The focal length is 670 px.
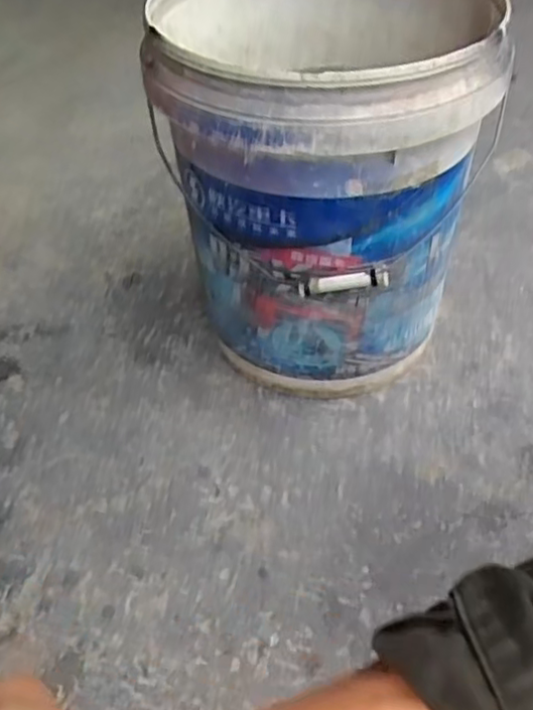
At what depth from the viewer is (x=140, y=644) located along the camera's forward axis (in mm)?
552

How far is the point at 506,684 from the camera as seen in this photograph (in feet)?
0.70

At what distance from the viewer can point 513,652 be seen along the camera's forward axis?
0.22 m

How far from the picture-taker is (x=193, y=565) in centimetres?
60.0

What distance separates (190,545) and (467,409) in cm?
31.9

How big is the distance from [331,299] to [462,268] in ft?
1.11

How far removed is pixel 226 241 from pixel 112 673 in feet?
1.24

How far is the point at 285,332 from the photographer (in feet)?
2.14

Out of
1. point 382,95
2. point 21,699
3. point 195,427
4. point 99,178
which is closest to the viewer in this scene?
point 21,699

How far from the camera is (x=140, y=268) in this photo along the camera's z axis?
88.8cm

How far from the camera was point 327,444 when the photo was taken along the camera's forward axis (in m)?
0.68

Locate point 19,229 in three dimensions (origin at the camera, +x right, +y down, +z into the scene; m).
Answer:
(-0.342, -0.175, 0.946)

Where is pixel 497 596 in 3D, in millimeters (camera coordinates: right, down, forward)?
(83, 87, 237)

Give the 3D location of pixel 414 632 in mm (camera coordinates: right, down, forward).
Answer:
(54, 102, 242)

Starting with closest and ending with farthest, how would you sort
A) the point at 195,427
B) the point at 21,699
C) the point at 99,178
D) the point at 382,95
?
the point at 21,699, the point at 382,95, the point at 195,427, the point at 99,178

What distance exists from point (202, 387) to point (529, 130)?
2.415ft

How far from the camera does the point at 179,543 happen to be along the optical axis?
0.61 m

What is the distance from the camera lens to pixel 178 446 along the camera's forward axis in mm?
696

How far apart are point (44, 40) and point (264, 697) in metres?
1.26

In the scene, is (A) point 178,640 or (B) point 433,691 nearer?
(B) point 433,691

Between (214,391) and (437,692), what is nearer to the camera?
(437,692)

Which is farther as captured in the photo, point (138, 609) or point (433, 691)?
point (138, 609)

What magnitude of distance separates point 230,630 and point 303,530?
109mm
